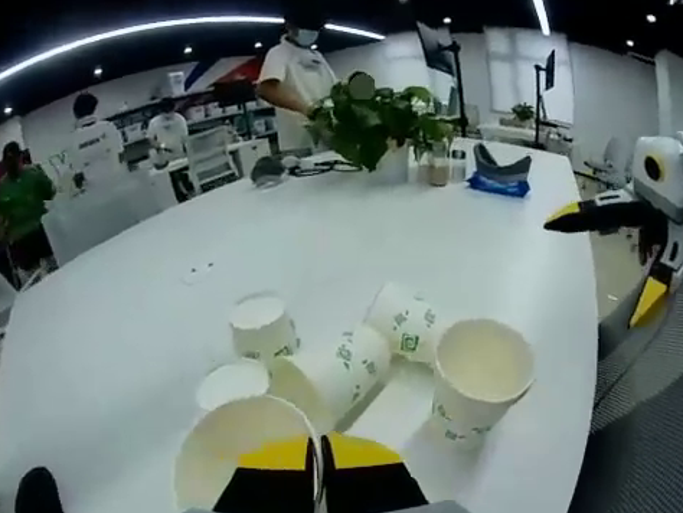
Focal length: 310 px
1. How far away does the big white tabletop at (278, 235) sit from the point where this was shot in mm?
Around 605 mm
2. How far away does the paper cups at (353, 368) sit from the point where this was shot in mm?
Around 225 mm
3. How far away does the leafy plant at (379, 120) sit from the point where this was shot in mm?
Around 715 mm
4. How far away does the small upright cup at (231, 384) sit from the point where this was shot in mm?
Around 181 mm
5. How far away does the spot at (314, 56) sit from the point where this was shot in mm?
Around 1570 mm
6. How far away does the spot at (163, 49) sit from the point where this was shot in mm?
Around 3533 mm
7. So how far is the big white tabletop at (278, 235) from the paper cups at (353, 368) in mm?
Around 424 mm
